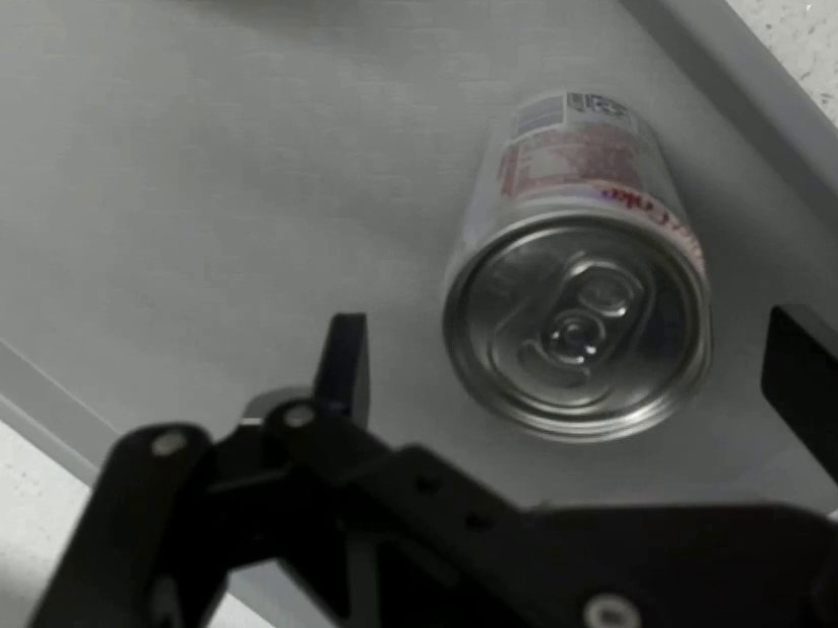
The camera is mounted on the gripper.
<question>Would a gripper starting at the right edge of the image have less or more risk of hitting the grey tray located at 131,110 than one at the left edge?
Options: less | more</question>
<answer>less</answer>
<question>Would turning the camera left reduce the error in centring the grey tray located at 131,110?
Options: no | yes</question>
<answer>yes</answer>
